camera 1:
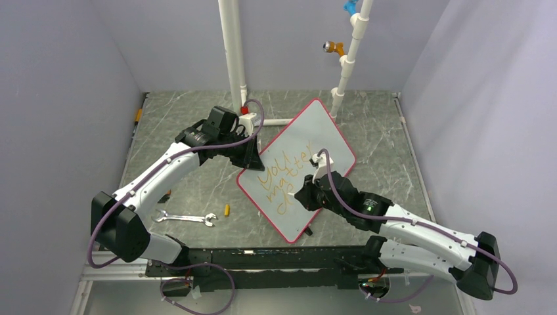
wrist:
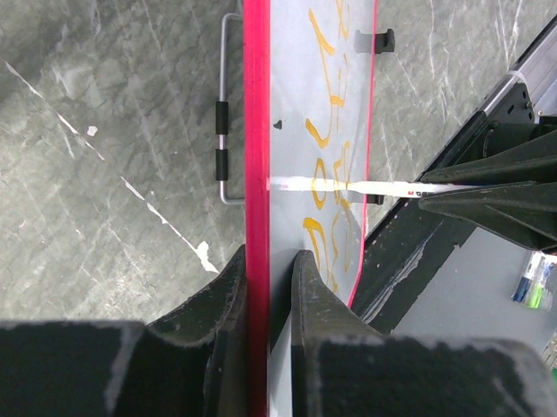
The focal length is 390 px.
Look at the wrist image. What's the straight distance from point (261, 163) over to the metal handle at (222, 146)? Around 0.231 m.
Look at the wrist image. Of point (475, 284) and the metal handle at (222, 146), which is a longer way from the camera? Point (475, 284), by depth.
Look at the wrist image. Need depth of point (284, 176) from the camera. I'd say 0.118 m.
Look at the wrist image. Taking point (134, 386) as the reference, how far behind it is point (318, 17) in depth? 0.112 m.
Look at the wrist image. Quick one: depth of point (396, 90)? About 0.413 m from the camera.
